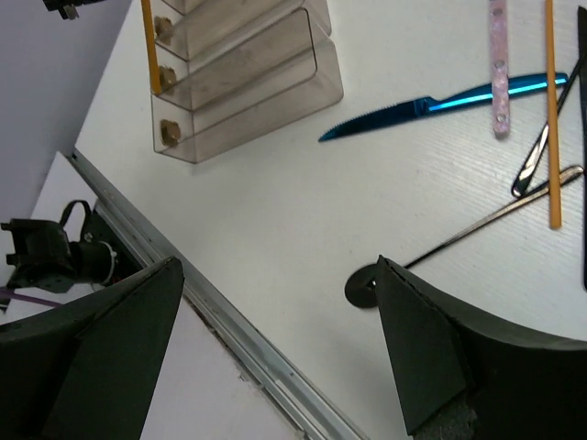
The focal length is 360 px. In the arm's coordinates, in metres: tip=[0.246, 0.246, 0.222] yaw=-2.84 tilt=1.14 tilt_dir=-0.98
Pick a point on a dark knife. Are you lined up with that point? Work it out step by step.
Dark knife: pixel (526, 84)
Spot straight below the gripper: (410, 277)
Error right in the picture ≈ 0.104 m
Error up in the picture ≈ 0.152 m
Picture right, in the arm's axes = (cos(yaw), sin(yaw)) = (cos(-2.84), sin(-2.84)) = (-0.955, -0.297)
Picture up, in the arm's axes = (-sin(yaw), cos(yaw)) = (0.297, -0.955)
Move = error right × picture right + error up × picture up = 0.104 × (-0.955, -0.297) + 0.152 × (0.297, -0.955) = (-0.054, -0.176) m
Target = tip + move = (0.246, 0.246) + (-0.054, -0.176) = (0.192, 0.070) m
Distance to move = √((-0.054)² + (-0.176)²) = 0.184 m
Lined up (within 0.02 m)? 0.184 ≥ 0.02, so no
